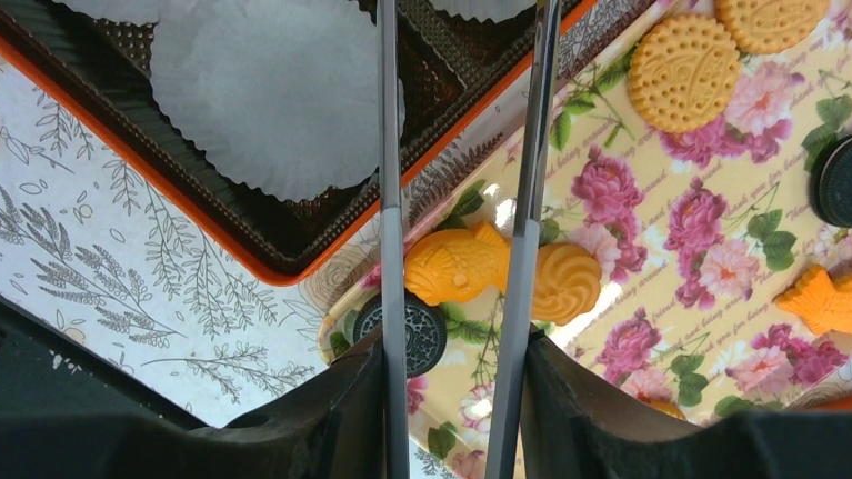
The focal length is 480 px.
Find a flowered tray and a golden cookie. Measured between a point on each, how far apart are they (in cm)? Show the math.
Flowered tray: at (682, 206), depth ≈ 23.6 cm
Golden cookie: at (685, 60), depth ≈ 20.5 cm
Offset across the image ≈ 6.0 cm
Depth offset = 23.6 − 20.5 = 3.1 cm
Total distance = √(offset across the image² + depth offset²) = √(6.0² + 3.1²) = 6.8 cm
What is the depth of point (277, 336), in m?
0.248
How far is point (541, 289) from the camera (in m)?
0.231
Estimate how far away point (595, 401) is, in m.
0.084
